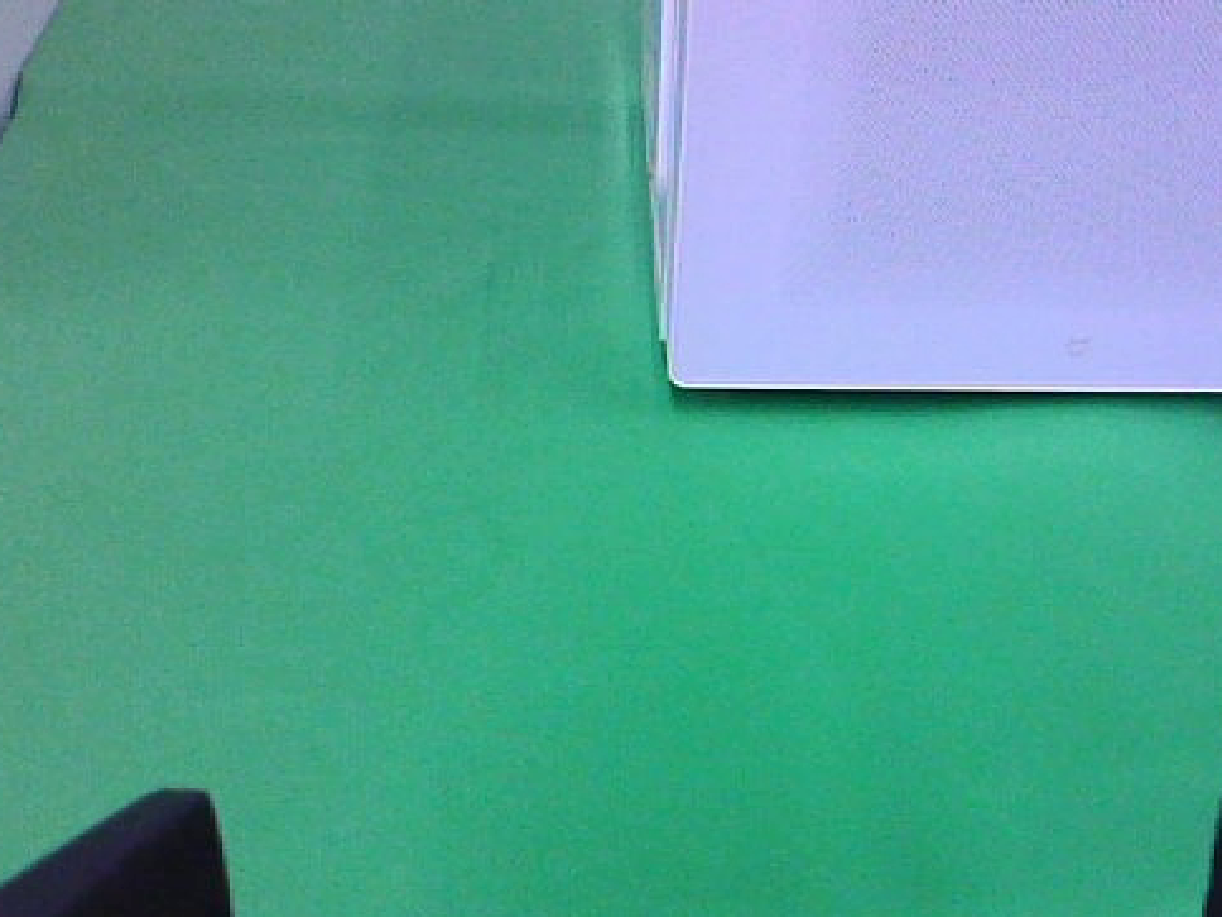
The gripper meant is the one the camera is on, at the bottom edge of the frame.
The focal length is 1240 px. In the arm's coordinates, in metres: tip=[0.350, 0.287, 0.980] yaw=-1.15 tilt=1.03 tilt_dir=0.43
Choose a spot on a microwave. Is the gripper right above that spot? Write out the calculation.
Microwave: at (1084, 178)
Going straight down, the gripper lands: below the picture
Error right in the picture ≈ 0.132 m
Error up in the picture ≈ 0.335 m
Picture right, in the arm's axes = (cos(yaw), sin(yaw)) = (cos(-1.15), sin(-1.15)) = (0.408, -0.913)
Picture up, in the arm's axes = (-sin(yaw), cos(yaw)) = (0.913, 0.408)
Move = error right · picture right + error up · picture up = 0.132 · (0.408, -0.913) + 0.335 · (0.913, 0.408) = (0.360, 0.016) m
Goal = tip + move = (0.350, 0.287) + (0.360, 0.016) = (0.710, 0.303) m
Distance to move = √(0.360² + 0.016²) = 0.360 m
Lined up (within 0.02 m)? 0.360 ≥ 0.02, so no
